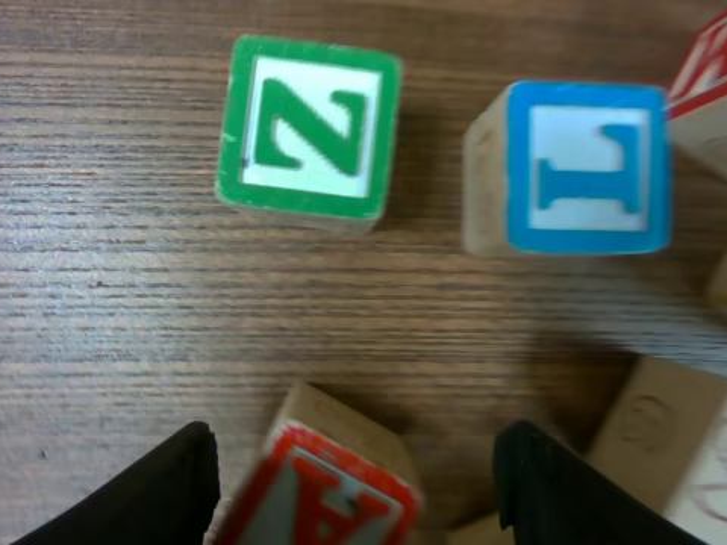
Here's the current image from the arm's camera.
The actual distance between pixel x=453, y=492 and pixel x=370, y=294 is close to 2.1 inches.
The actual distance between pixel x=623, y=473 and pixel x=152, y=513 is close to 3.7 inches.
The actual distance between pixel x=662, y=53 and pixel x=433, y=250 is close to 3.0 inches.
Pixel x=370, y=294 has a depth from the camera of 4.7 inches.
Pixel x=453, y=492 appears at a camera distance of 4.7 inches.
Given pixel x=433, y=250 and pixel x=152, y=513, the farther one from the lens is pixel x=433, y=250.
